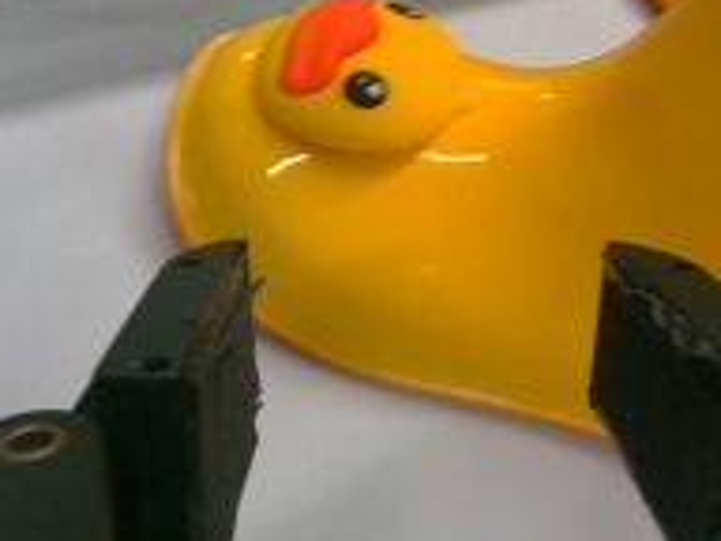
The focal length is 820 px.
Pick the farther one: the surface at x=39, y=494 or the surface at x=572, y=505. The surface at x=572, y=505.
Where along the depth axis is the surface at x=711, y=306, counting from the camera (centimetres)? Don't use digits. Nine centimetres.
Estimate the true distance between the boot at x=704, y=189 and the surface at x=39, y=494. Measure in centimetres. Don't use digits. Fourteen centimetres.
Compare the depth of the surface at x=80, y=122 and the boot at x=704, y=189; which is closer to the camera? The boot at x=704, y=189.
